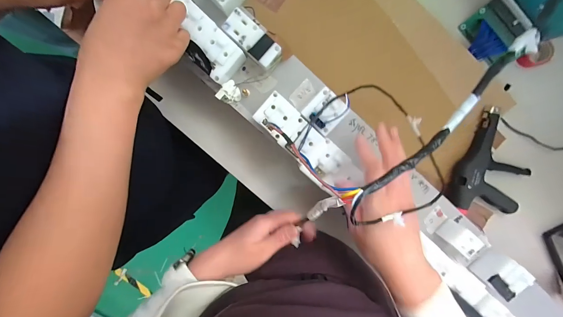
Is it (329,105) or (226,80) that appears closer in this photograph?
(329,105)

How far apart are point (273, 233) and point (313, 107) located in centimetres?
17.2

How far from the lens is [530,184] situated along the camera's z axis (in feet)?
1.493

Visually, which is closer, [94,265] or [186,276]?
[94,265]

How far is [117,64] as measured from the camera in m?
0.216

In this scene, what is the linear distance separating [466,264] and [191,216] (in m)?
0.578

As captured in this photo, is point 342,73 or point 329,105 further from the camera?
point 342,73

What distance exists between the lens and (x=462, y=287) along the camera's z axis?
0.346m

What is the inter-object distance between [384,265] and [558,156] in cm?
45.3

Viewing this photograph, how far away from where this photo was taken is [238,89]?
33.6 centimetres

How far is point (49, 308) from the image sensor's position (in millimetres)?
182

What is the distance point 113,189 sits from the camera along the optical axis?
8.90 inches

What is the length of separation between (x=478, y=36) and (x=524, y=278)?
370mm

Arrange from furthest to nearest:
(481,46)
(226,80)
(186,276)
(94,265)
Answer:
(481,46)
(226,80)
(186,276)
(94,265)

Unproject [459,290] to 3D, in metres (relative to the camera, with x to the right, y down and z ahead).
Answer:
(0.253, 0.188, 0.345)

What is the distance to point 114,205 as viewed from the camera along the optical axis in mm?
227

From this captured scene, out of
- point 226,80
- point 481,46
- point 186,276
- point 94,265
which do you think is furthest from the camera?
point 481,46

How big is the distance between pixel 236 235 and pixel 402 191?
21.4 cm

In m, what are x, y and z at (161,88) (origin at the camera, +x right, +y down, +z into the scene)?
(-0.202, -0.117, 0.406)

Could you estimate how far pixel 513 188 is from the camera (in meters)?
0.472

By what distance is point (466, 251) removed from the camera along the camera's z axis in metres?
0.338

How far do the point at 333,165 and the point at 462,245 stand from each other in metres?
0.218

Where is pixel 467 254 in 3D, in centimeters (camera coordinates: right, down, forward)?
(26.1, 13.5, 34.1)
